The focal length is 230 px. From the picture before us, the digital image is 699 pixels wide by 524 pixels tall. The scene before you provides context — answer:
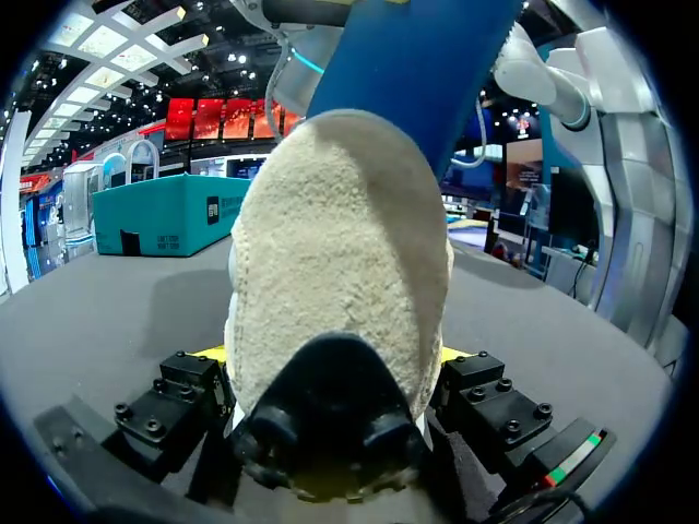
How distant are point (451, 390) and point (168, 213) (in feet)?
1.394

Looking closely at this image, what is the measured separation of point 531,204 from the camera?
203.4 centimetres

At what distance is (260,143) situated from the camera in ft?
14.952

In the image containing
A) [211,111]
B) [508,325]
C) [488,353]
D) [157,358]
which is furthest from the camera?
[211,111]

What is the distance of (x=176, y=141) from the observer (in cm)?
395.3

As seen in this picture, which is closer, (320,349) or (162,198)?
(320,349)

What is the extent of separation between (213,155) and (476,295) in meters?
5.775

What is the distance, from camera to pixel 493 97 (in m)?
3.048

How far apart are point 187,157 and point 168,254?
5.720 metres

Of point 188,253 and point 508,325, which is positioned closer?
point 508,325

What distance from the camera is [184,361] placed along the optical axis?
0.204 feet

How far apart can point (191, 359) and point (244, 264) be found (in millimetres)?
46

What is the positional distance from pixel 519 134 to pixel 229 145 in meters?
6.267

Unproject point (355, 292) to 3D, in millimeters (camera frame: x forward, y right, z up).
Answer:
(54, 3, -7)

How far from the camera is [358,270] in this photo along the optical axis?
0.055 metres

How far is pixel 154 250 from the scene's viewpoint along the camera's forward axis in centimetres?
31.5

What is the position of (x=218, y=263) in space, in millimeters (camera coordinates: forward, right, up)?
(310, -184, -3)

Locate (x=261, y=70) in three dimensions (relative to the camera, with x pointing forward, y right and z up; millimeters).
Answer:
(3676, -1844, 4361)

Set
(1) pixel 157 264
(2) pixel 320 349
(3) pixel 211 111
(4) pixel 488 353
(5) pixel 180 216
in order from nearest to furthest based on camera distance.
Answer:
(2) pixel 320 349 < (4) pixel 488 353 < (1) pixel 157 264 < (5) pixel 180 216 < (3) pixel 211 111

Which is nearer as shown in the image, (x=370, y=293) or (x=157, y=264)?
(x=370, y=293)

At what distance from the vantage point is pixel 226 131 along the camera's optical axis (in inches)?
167.67

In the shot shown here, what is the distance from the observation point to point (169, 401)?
0.145 ft

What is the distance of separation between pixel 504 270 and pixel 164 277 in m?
0.540
